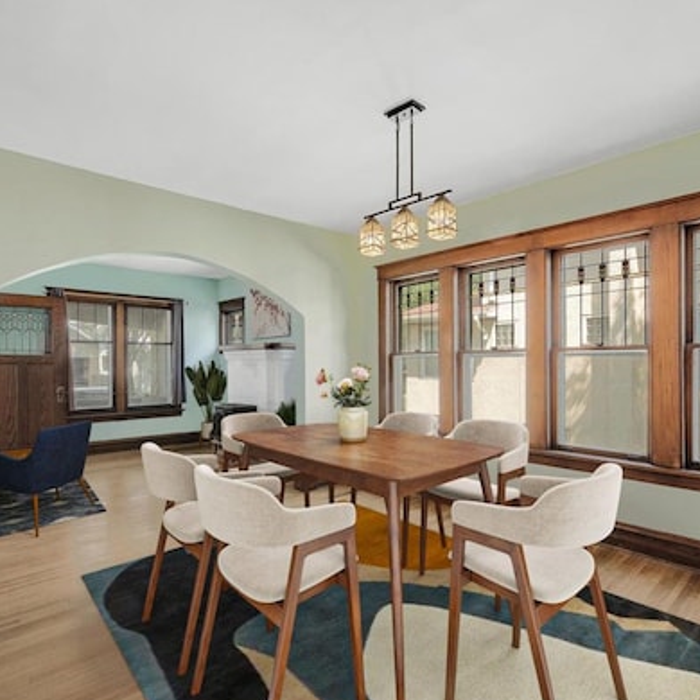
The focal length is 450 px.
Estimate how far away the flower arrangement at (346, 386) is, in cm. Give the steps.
Edge pixels: (315, 383), (370, 383)
True size ≈ 32.7 cm
Size in the image = 370 - 315 = 55 px
Depth = focal length × true size / size in the image = 450 × 32.7 / 55 = 267.5 cm
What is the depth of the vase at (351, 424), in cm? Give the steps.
Edge pixels: (353, 406), (353, 442)
True size ≈ 21.5 cm
Size in the image = 442 - 406 = 36 px
Depth = focal length × true size / size in the image = 450 × 21.5 / 36 = 268.8 cm
